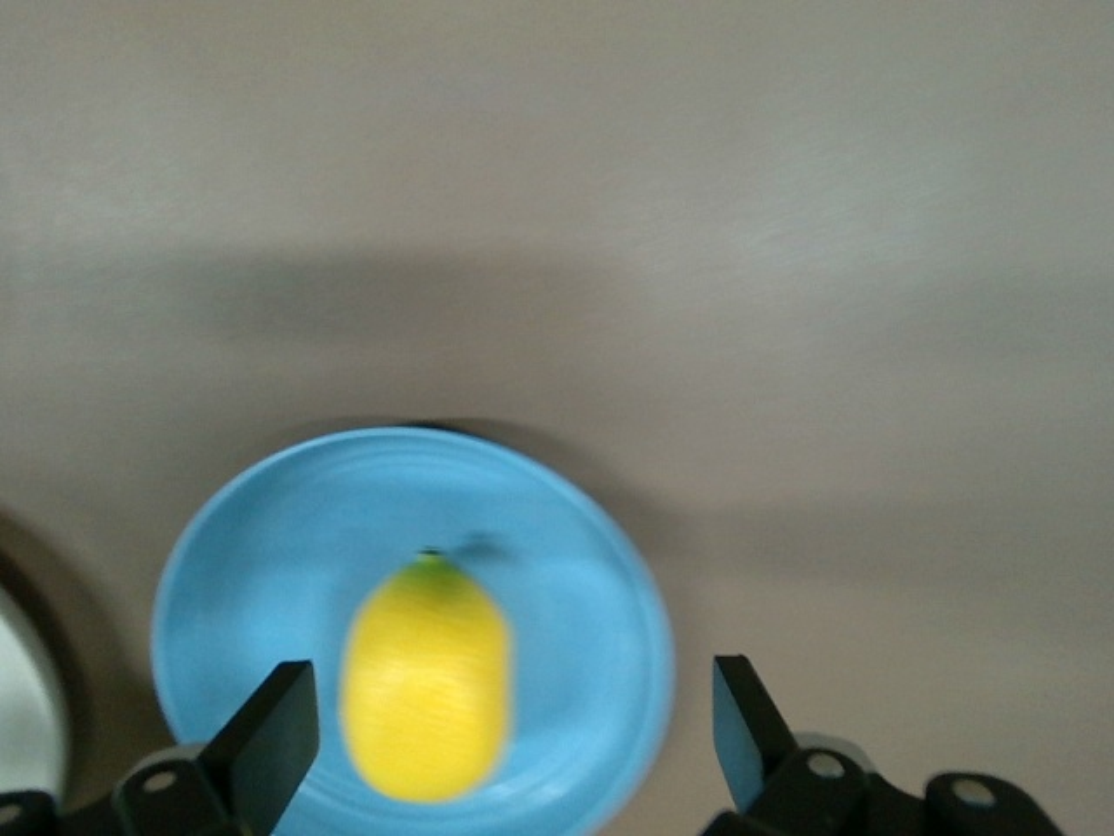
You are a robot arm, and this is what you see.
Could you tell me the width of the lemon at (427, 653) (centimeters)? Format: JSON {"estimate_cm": 5.8}
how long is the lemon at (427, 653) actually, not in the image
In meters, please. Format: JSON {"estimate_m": 0.086}
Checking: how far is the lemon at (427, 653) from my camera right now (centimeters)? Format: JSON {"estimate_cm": 22.5}
